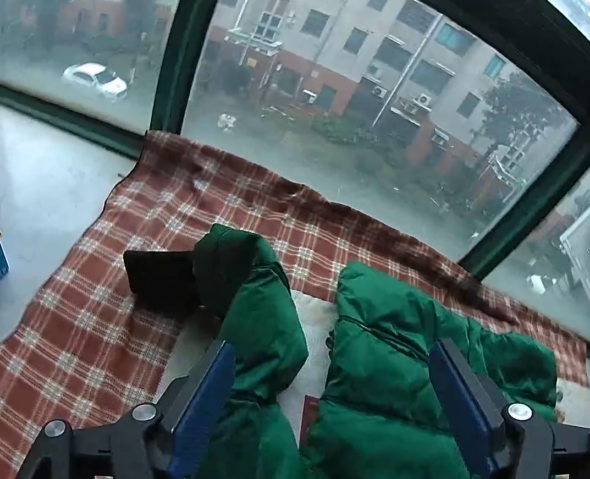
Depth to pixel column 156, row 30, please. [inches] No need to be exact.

16 in

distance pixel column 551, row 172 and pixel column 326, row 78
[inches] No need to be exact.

15 in

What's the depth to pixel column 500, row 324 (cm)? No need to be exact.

54 cm

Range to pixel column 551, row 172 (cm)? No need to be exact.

41 cm

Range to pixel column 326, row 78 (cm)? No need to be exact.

44 cm

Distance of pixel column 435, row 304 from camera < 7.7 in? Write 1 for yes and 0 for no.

0

